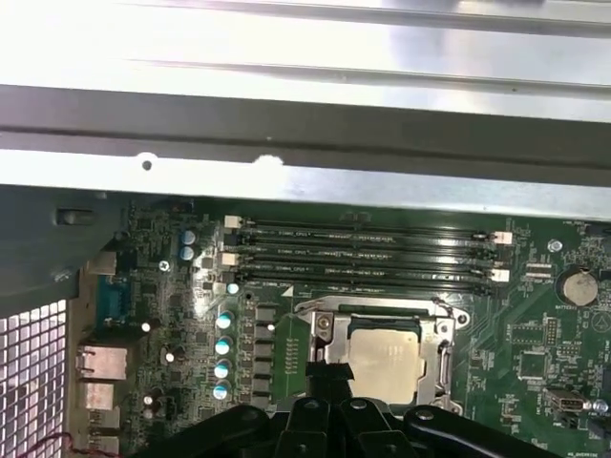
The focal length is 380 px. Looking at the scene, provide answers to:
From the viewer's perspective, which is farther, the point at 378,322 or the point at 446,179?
the point at 378,322

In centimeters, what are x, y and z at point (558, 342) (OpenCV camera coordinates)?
(15.4, 6.6, 22.7)

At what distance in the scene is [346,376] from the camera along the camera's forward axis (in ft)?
0.48

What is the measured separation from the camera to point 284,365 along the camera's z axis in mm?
227

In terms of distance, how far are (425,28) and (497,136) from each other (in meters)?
0.21

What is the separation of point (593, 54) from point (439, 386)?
0.759 feet

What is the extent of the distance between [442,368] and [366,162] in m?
0.19

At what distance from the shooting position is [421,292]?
0.737 feet

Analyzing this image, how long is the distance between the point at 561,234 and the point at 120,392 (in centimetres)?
27.2

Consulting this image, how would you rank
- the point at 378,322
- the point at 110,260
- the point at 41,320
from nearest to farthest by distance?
the point at 41,320
the point at 110,260
the point at 378,322

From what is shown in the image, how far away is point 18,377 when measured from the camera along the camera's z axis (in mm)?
157

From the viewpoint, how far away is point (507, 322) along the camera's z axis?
227mm

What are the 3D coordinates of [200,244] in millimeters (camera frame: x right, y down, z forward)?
(-63, 7, 224)

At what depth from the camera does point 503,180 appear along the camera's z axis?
0.07 m

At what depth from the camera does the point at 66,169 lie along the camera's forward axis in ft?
0.24

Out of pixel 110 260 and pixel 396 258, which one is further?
pixel 396 258

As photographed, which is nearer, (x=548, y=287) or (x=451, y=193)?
(x=451, y=193)

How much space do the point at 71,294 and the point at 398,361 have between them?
0.18 meters

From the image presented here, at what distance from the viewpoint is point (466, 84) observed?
24.2 cm

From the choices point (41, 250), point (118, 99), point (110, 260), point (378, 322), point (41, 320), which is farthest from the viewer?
point (378, 322)

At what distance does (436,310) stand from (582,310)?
91 mm

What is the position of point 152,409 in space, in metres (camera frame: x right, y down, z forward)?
(-0.088, 0.102, 0.216)

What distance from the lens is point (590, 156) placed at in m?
0.07
